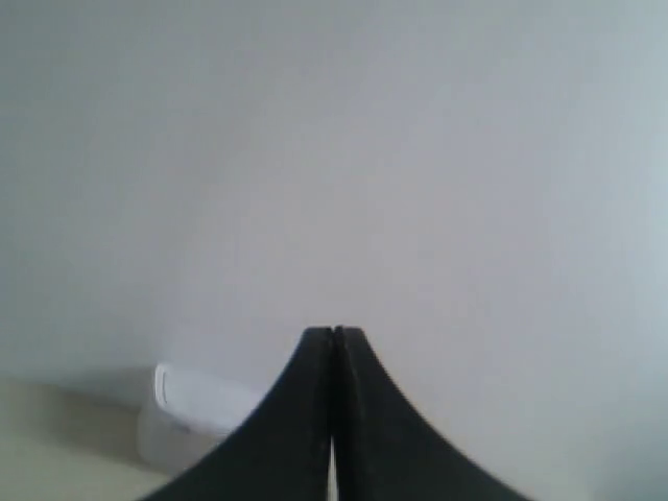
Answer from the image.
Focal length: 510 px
[request] What is the distance between the camera and the surface at [235, 75] (centimetres)?
[reply] approx. 59.7 cm
[request] Range to the white container at [193, 412] (centimetres)?
[reply] approx. 58.1 cm
[request] Let me know whether the surface at [204, 93] is farther from the camera than 27 cm.
[reply] yep
[request] How much extra distance from the camera does the surface at [162, 74] have compared with the surface at [295, 420] (centimetres)?
[reply] approx. 49.7 cm
[request] What is the depth value of the surface at [402, 49] (centimetres)?
[reply] approx. 64.3 cm
[request] From where this photo was taken, how far away is the surface at [391, 66] (centimetres)?
[reply] approx. 64.6 cm
